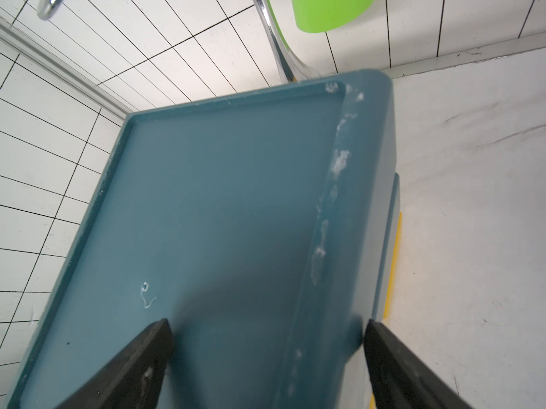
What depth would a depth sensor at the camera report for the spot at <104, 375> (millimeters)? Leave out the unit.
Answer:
64
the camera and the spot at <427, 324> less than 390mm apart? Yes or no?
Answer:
yes
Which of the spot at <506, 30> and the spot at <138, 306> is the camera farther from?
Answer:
spot at <506, 30>
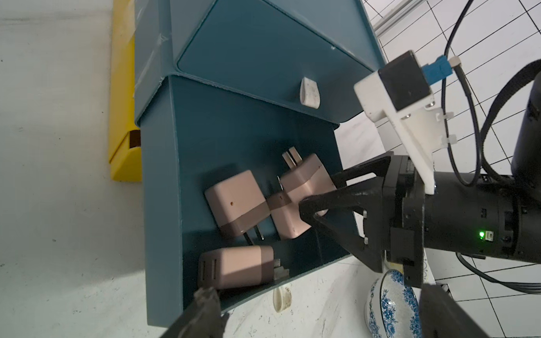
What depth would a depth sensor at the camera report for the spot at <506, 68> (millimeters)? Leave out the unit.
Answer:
545
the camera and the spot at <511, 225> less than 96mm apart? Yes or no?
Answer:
no
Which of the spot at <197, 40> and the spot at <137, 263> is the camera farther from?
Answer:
spot at <137, 263>
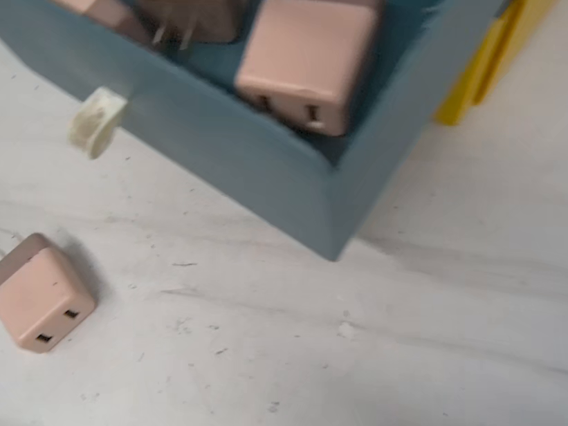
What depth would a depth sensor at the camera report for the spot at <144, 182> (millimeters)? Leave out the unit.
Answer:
265
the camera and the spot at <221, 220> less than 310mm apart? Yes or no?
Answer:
yes
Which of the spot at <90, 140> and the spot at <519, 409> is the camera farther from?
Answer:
spot at <519, 409>
